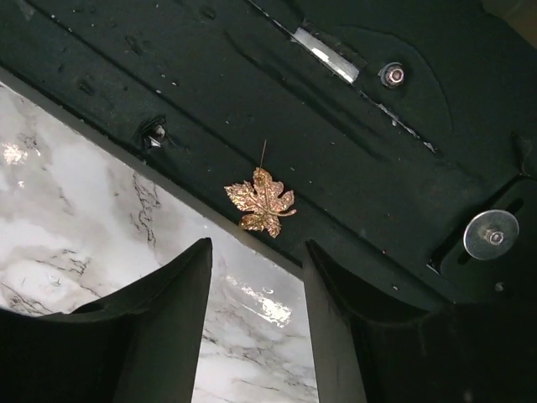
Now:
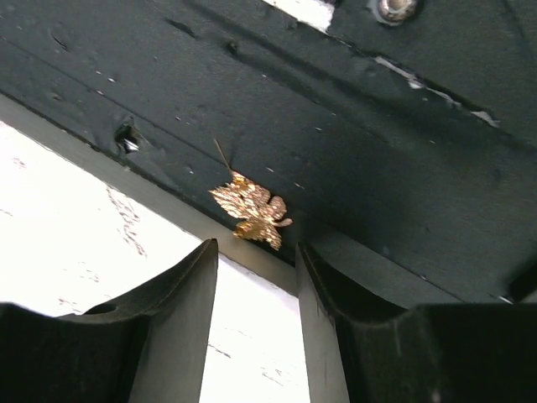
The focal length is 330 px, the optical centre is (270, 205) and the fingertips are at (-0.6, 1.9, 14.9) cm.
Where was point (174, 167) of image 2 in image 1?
[192, 164]
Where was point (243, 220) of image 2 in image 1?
[250, 213]
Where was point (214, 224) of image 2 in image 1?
[220, 216]
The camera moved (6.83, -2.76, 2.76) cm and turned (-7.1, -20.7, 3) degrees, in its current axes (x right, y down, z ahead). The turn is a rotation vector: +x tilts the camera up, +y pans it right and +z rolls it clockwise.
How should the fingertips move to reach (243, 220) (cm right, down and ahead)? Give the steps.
Match in image 1: (250, 213)
Lens distortion: small
Without the rotation = (250, 213) rotated by (7.1, 20.7, -3) degrees = (372, 169)
Parallax in x = 372 - 243 = 129 px
Pixels from centre = 372 - 270 = 102 px
Depth = (focal length * move right - pixels from centre * move ahead) / parallax = (330 * 6.83 - 102 * 2.76) / 129 = (2253.9 - 281.52) / 129 = 1972.38 / 129 = 15.3 cm
Right of the camera = (x - centre x) * depth / focal length = (243 - 270) * 15.3 / 330 = -1.3 cm
Down from the camera = (y - centre y) * depth / focal length = (220 - 205) * 15.3 / 330 = 0.7 cm
Offset = (right, down, depth) - fingertips = (-1.3, 0.7, 15.3) - (-0.6, 1.9, 14.9) = (-0.7, -1.2, 0.4) cm
Between the fingers? maybe
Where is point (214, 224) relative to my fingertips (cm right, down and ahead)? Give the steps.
Match in image 1: (220, 216)
Lens distortion: small
Without the rotation = (220, 216) rotated by (7.1, 20.7, -3) degrees = (340, 174)
Parallax in x = 340 - 214 = 126 px
Pixels from centre = 340 - 270 = 70 px
Depth = (focal length * move right - pixels from centre * move ahead) / parallax = (330 * 6.83 - 70 * 2.76) / 126 = (2253.9 - 193.2) / 126 = 2060.7 / 126 = 16.4 cm
Right of the camera = (x - centre x) * depth / focal length = (214 - 270) * 16.4 / 330 = -2.8 cm
Down from the camera = (y - centre y) * depth / focal length = (224 - 205) * 16.4 / 330 = 0.9 cm
Offset = (right, down, depth) - fingertips = (-2.8, 0.9, 16.4) - (-0.6, 1.9, 14.9) = (-2.2, -1.0, 1.5) cm
Between the fingers? no
